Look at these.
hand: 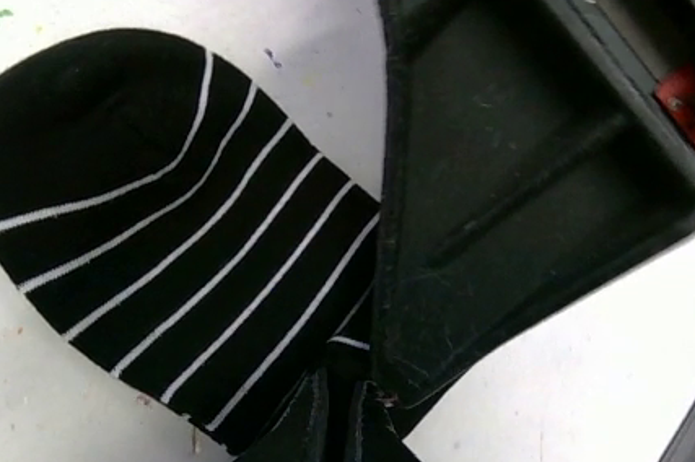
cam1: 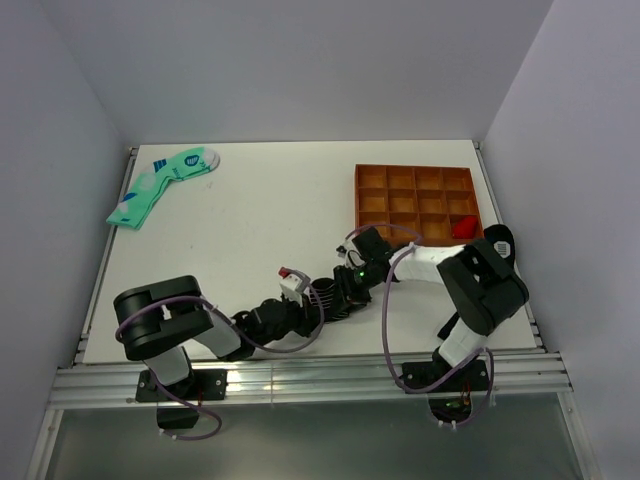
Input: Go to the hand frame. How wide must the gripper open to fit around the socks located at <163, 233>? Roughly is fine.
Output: 9 centimetres
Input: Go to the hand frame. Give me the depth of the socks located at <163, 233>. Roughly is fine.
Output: 15 centimetres
